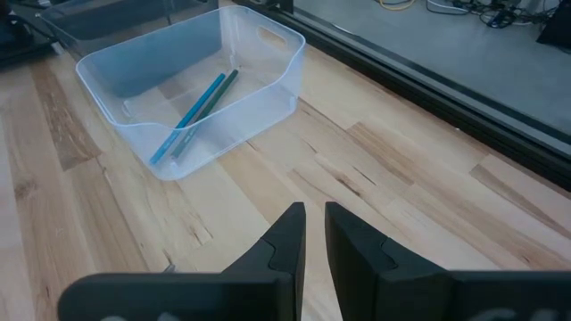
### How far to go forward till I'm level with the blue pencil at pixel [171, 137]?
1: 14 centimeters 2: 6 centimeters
1

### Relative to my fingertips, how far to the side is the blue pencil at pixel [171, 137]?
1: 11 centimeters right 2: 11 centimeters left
2

